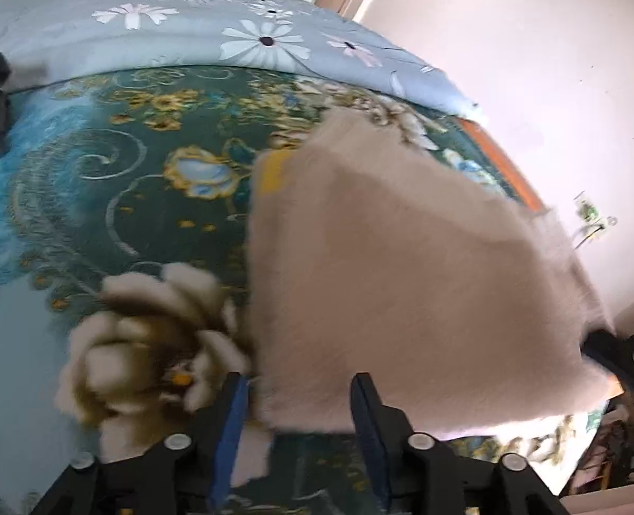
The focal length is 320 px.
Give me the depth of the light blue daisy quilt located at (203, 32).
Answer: 16.4 in.
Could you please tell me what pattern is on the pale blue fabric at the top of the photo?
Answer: White daisy-like flowers
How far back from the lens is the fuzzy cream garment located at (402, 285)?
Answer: 6.1 in.
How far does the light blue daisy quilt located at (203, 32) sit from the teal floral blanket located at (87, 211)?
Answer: 15.3 in.
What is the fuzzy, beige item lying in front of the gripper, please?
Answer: A piece of soft fabric
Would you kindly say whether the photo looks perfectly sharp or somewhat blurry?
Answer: Somewhat blurry
